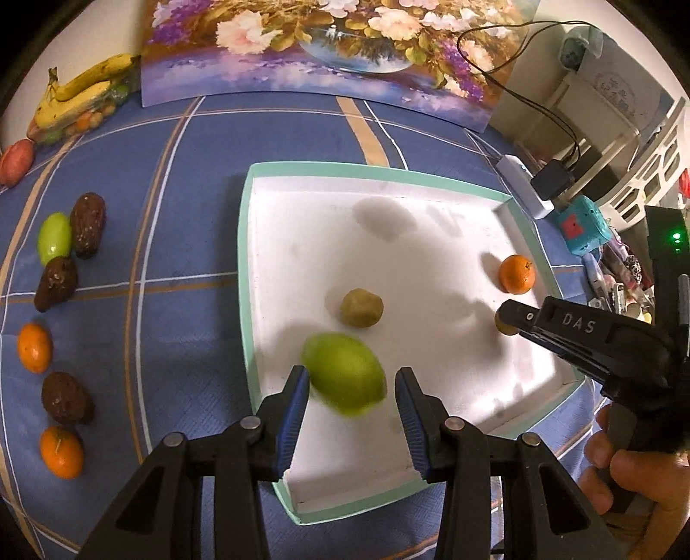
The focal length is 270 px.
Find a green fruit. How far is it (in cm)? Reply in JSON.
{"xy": [346, 372], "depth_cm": 11.2}
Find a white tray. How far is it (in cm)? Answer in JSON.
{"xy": [324, 230], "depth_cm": 19.7}
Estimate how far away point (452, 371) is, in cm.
18.1
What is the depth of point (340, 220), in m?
0.205
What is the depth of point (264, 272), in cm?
17.1
